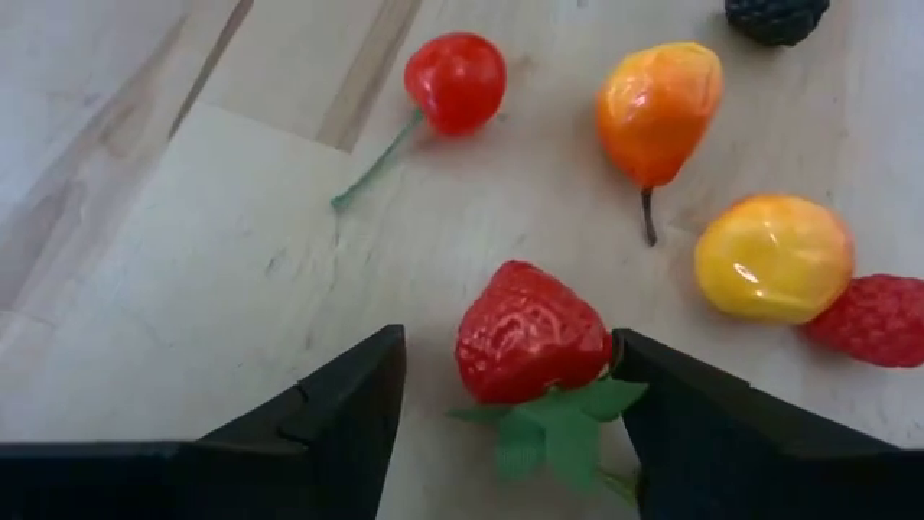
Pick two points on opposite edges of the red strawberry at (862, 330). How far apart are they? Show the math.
True size ≈ 2.0 cm
Endpoints: (862, 278), (862, 360)
Size in the image = 360 - 278 = 82 px
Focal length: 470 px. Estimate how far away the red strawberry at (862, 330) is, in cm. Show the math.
Depth = focal length · true size / size in the image = 470 · 2.0 / 82 = 11.5 cm
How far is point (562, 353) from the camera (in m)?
0.09
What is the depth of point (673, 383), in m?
0.08
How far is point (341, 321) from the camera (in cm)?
11.0
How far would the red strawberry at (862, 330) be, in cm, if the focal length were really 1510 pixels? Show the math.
Depth = focal length · true size / size in the image = 1510 · 2.0 / 82 = 36.8 cm
